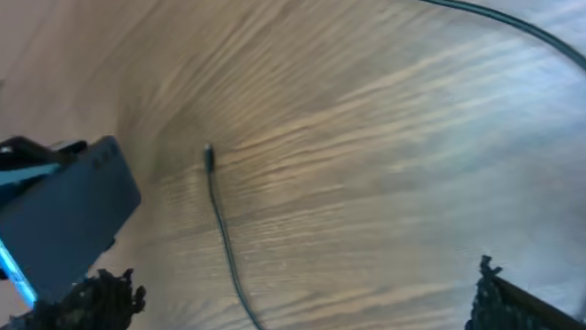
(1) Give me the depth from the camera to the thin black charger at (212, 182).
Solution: It's 44.6 cm away.
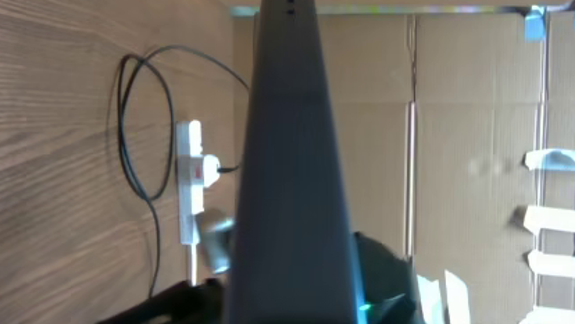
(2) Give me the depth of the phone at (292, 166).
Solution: It's 7.3 cm away.
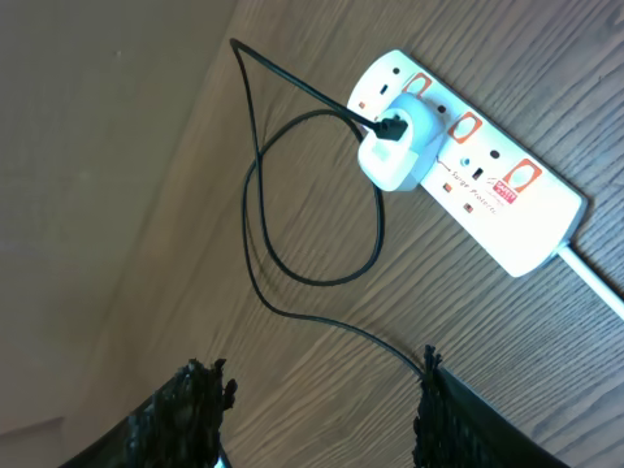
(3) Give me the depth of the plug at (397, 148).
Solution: It's 30.4 cm away.
